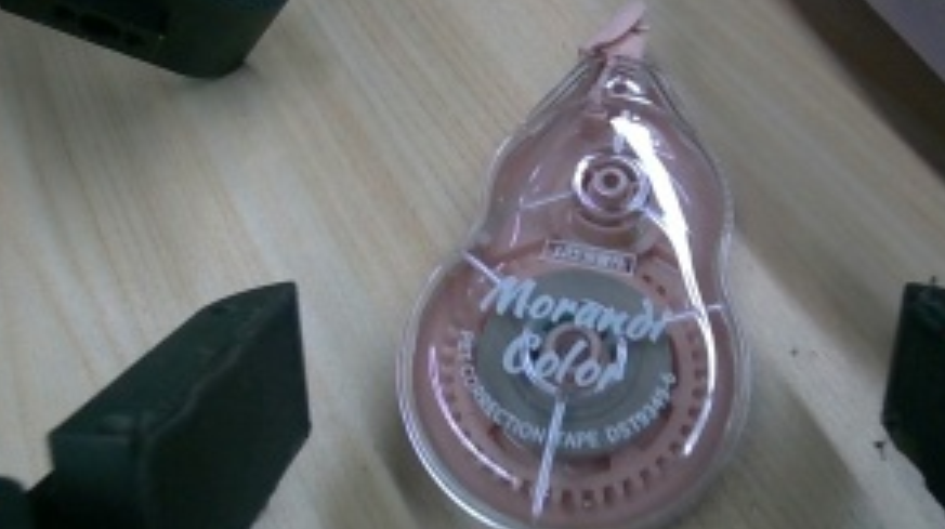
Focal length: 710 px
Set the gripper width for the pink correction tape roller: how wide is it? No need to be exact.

I'd say 0.05 metres.

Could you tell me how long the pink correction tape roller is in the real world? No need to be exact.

It's about 0.07 metres long.

